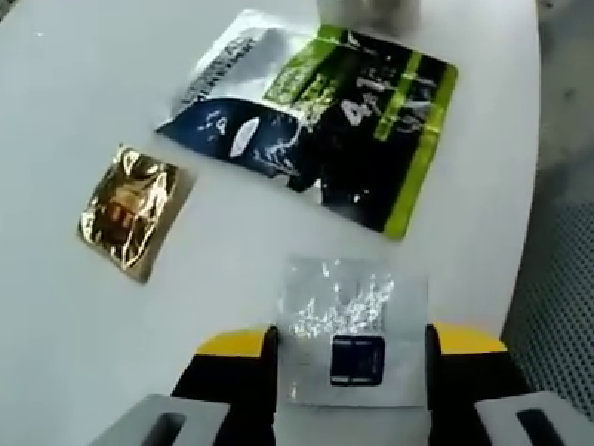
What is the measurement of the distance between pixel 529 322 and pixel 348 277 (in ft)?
0.33

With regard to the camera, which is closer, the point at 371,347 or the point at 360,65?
the point at 371,347

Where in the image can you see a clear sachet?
(341,334)

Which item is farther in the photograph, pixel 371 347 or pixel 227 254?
pixel 227 254

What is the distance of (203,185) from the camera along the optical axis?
0.513ft

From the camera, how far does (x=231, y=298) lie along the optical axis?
0.14m

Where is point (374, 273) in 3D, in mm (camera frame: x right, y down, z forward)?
(33, 22, 132)

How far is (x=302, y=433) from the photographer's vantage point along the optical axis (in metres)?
0.12

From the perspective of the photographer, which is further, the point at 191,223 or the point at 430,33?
the point at 430,33

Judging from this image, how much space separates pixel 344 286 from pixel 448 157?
0.08m

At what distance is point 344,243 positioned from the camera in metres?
0.14

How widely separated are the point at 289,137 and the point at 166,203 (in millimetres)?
74

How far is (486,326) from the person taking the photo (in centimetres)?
11.8

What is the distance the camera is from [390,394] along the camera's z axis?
0.12 meters

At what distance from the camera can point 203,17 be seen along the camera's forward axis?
206 millimetres

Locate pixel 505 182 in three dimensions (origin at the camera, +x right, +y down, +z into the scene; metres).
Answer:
(0.108, -0.019, 0.137)

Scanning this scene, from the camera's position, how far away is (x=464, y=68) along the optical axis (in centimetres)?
16.2

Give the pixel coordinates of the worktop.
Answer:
(31, 125)

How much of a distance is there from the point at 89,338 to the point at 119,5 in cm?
32.7
